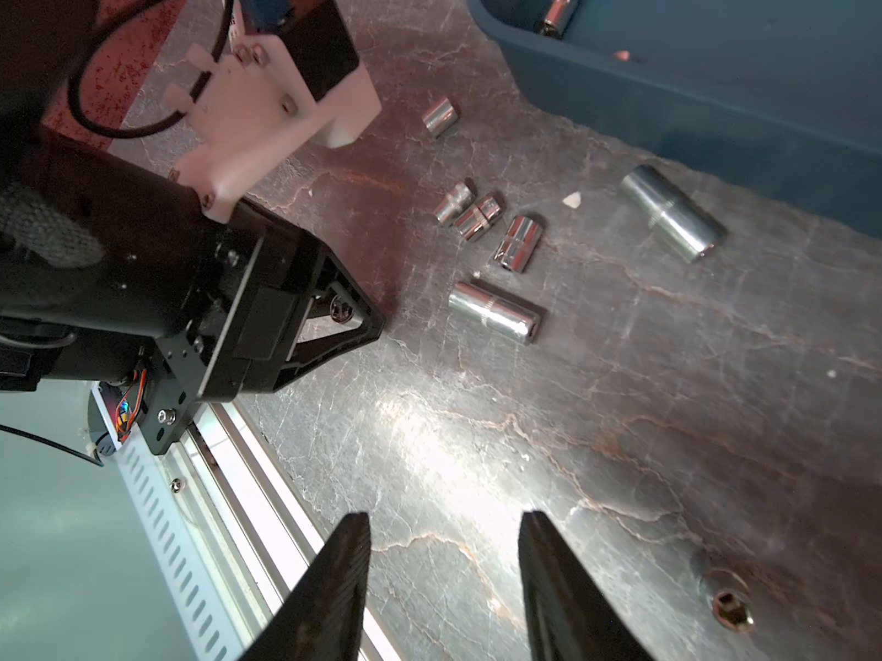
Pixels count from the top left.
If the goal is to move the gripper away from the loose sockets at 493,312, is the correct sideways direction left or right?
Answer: Left
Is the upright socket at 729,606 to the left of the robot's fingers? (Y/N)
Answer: N
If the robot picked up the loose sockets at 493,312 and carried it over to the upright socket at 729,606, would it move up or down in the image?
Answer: Down
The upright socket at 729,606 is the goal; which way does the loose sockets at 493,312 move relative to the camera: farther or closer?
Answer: Closer
